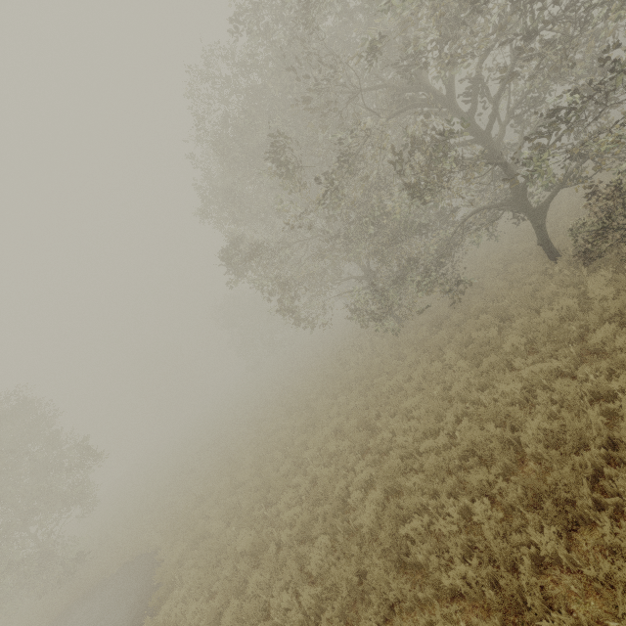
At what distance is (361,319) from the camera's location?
1634 cm

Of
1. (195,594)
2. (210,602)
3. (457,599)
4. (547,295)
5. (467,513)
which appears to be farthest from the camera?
(547,295)

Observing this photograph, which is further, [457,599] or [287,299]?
[287,299]

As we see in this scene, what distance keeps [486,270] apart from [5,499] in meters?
28.5

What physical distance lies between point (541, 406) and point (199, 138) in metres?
18.4

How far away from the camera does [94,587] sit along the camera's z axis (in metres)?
15.7

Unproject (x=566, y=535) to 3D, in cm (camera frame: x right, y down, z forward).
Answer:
(383, 335, 472)

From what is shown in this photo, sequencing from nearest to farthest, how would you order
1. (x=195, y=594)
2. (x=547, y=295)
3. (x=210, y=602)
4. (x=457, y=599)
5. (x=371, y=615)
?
(x=457, y=599)
(x=371, y=615)
(x=210, y=602)
(x=195, y=594)
(x=547, y=295)

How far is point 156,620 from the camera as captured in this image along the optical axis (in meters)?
8.73

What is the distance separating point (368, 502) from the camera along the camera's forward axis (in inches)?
295

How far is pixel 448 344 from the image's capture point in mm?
12578

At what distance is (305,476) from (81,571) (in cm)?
1698

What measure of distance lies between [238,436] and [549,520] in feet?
68.5

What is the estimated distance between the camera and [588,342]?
25.0ft

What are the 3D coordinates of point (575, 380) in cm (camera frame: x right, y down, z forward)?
(560, 145, 668)

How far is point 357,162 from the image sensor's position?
41.4ft

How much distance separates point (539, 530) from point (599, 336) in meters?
4.69

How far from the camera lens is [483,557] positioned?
4906mm

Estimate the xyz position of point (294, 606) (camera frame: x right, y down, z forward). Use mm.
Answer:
(-376, 6104, 6500)

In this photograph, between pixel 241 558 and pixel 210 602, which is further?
pixel 241 558

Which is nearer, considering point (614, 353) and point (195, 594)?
point (614, 353)

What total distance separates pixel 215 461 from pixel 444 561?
1736 cm
